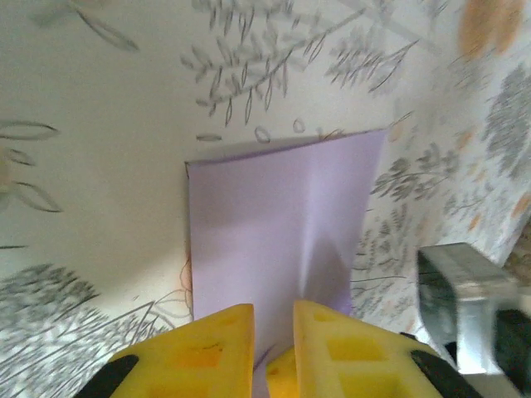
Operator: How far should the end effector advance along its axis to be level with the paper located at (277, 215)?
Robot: 3.8 centimetres
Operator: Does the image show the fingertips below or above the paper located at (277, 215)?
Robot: below
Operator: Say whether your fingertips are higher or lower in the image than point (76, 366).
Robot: higher
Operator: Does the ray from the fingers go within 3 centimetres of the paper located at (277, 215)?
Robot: yes
